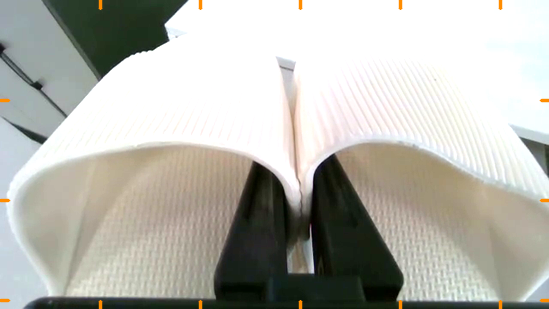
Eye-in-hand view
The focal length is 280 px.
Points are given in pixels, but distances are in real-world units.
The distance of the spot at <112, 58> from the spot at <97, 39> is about 4.5 cm.
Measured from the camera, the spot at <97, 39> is 48.1 cm away.
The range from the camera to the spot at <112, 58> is 52.1 cm.
